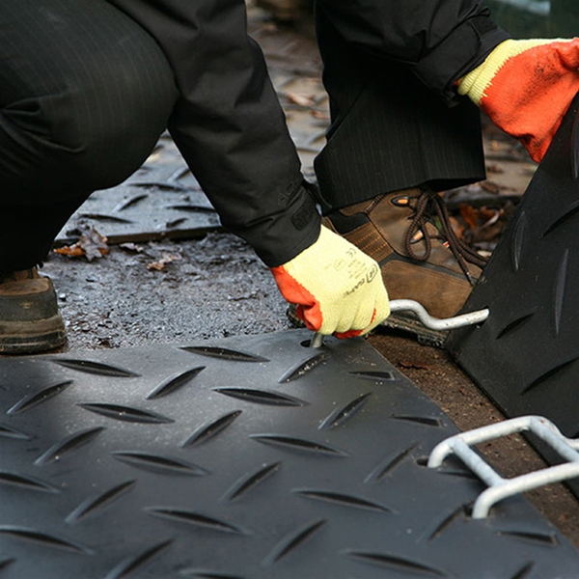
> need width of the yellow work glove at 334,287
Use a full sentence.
The estimated width of the yellow work glove at 334,287 is 0.11 m.
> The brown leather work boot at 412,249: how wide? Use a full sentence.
The real-world width of the brown leather work boot at 412,249 is close to 0.13 m.
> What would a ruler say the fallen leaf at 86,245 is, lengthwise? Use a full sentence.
The true length of the fallen leaf at 86,245, not its pixel size, is 0.08 m.
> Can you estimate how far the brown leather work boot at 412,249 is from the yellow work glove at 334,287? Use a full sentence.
Taking depth into account, the yellow work glove at 334,287 and the brown leather work boot at 412,249 are 0.27 m apart.
